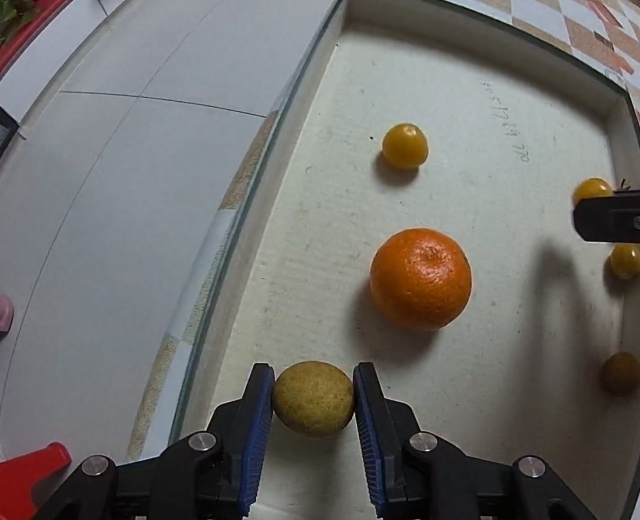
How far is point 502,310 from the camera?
0.487 feet

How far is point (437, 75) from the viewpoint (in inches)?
7.47

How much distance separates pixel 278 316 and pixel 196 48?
45.54 inches

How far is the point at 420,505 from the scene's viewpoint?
2.29 inches

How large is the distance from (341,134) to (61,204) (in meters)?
0.993

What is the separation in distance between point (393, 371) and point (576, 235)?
0.421 feet

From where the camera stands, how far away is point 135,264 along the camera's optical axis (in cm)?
76.3

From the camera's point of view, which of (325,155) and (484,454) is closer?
(484,454)

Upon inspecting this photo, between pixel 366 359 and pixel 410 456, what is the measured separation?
0.074 m

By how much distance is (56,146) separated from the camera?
2.919 ft

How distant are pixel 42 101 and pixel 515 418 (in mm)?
1497

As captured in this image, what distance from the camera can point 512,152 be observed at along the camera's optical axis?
17.5cm

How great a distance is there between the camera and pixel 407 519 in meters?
0.059

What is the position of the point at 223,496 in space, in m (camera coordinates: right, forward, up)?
(-0.019, 0.059, -0.047)

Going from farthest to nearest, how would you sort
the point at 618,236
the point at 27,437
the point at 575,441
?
the point at 27,437 → the point at 575,441 → the point at 618,236

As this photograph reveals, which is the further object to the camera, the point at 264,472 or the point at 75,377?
the point at 75,377

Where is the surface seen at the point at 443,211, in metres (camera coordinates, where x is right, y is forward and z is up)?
(0.058, 0.162, 0.023)

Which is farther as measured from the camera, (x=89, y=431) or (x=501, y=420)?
(x=89, y=431)

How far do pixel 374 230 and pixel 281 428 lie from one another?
9.4cm

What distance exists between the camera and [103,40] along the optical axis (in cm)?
103.9

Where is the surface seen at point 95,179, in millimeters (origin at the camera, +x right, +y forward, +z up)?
(-620, 840, 232)

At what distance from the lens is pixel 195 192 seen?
81.0 centimetres

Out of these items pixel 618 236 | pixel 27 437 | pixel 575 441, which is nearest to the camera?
pixel 618 236
